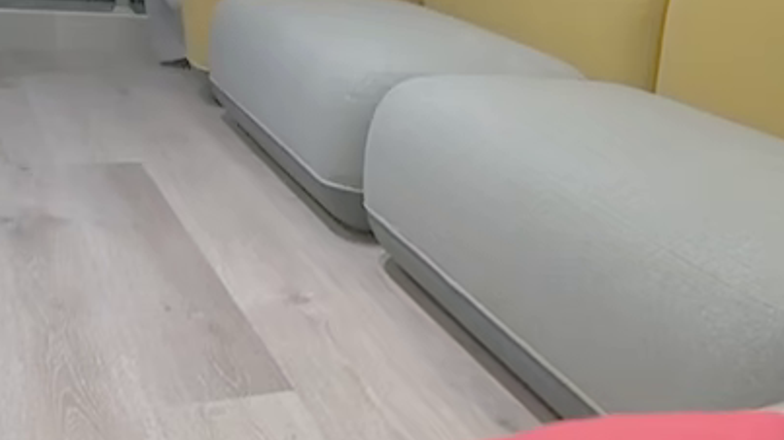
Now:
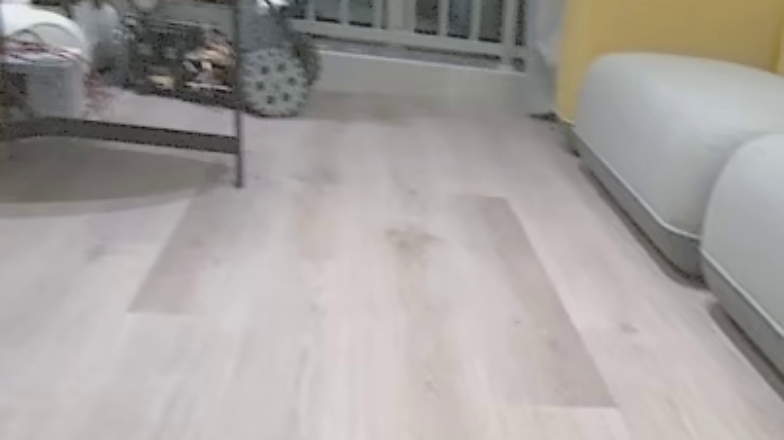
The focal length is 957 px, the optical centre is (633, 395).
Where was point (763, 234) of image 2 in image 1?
[422, 188]
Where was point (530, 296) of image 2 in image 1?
[180, 277]
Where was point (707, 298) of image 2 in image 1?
[379, 254]
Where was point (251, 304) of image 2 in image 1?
out of view
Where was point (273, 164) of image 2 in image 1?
out of view
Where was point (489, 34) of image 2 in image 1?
out of view
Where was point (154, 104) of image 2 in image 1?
out of view
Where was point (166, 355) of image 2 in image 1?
out of view
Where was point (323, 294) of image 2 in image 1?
out of view
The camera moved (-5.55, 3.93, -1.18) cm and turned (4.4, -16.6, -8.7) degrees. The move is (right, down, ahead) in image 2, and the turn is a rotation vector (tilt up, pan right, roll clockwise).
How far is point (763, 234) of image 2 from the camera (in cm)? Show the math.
Match in image 1: (422, 188)
Lens distortion: small
Corrected for the turn = (422, 188) rotated by (-4.4, 16.6, 8.7) degrees = (730, 259)
Parallax in x = 730 - 763 = -33 px
Pixels from centre = 730 - 633 = 97 px
Depth = (focal length × move right - pixels from centre × move ahead) / parallax = (957 × (-5.55) - 97 × (-1.18)) / (-33) = (-5311.35 - (-114.46)) / (-33) = -5196.89 / (-33) = 157.5 cm
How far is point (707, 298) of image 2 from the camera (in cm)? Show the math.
Match in image 1: (379, 254)
Lens distortion: small
Corrected for the turn = (379, 254) rotated by (-4.4, 16.6, 8.7) degrees = (680, 317)
Parallax in x = 680 - 707 = -27 px
Pixels from centre = 680 - 633 = 47 px
Depth = (focal length × move right - pixels from centre × move ahead) / parallax = (957 × (-5.55) - 47 × (-1.18)) / (-27) = (-5311.35 - (-55.46)) / (-27) = -5255.89 / (-27) = 194.7 cm
